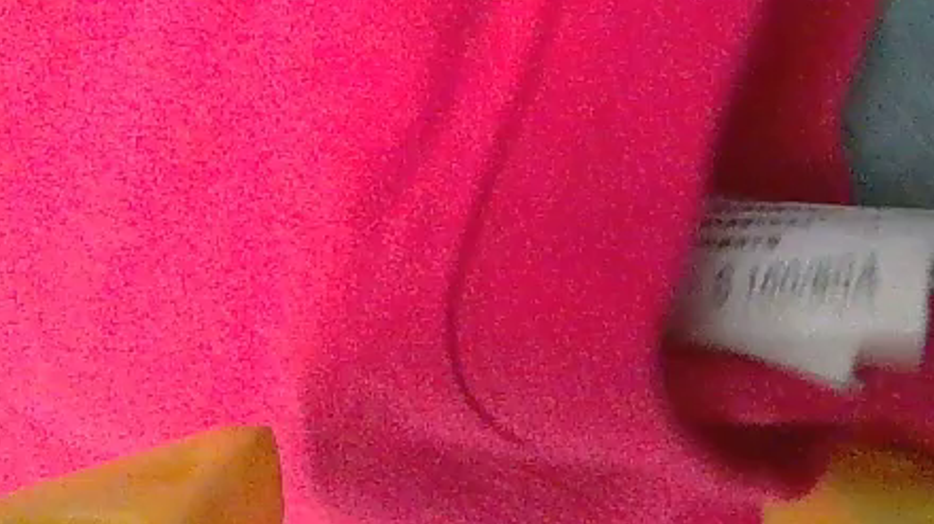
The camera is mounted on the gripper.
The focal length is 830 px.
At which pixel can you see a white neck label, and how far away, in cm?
<818, 285>, 7 centimetres
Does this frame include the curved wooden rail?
Nope
